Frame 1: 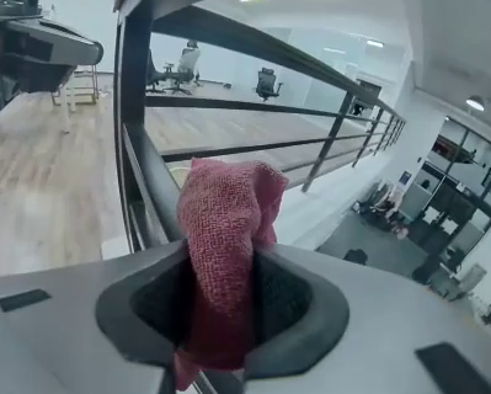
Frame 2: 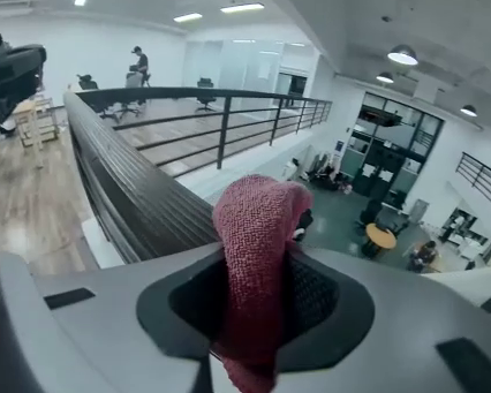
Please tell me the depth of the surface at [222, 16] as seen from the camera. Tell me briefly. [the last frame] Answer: Maybe 12.8ft.
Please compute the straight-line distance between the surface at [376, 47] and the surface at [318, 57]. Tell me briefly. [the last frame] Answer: My estimate is 7.4ft.
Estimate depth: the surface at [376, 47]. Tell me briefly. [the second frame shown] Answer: About 10.3ft from the camera.
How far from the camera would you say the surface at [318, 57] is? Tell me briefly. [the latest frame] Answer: About 10.5ft.
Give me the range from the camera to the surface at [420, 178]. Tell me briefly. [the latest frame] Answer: Its depth is about 18.0ft.
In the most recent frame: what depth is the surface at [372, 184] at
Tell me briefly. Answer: Approximately 22.8ft.
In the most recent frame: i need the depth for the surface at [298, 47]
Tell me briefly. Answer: The surface at [298, 47] sits about 17.6ft away.
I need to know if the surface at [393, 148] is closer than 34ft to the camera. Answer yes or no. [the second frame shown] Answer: Yes.
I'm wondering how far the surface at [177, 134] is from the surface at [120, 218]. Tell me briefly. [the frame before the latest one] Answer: I get 4.4ft.
